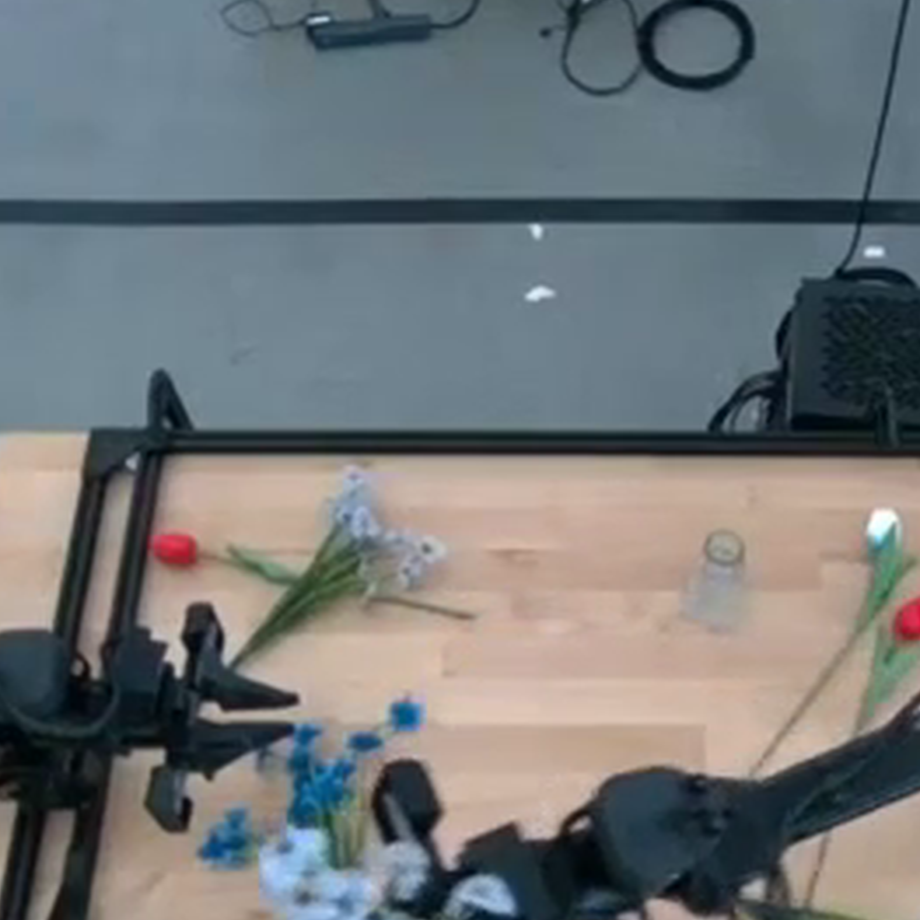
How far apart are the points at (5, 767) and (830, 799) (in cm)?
65.4
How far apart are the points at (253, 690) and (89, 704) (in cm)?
12.3
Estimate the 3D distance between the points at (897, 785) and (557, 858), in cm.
20.1
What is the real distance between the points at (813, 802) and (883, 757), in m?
0.049
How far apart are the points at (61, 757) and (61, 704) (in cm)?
12.4
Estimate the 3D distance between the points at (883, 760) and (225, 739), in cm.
48.6
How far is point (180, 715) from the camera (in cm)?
86.2
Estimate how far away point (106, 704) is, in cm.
85.5
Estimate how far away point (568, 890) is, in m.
0.622
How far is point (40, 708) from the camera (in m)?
0.805
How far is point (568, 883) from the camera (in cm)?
62.3
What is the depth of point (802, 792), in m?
0.663
